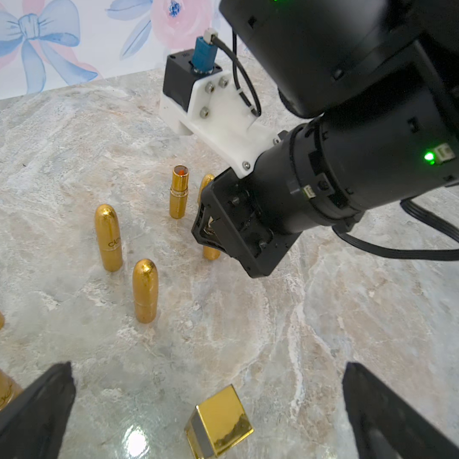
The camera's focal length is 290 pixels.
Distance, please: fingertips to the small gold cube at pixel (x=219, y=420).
72 mm.

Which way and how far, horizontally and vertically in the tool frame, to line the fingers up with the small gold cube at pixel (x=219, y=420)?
Right 6 mm / down 68 mm.

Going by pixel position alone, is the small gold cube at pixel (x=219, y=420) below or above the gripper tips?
Below.

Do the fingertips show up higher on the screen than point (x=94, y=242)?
No.

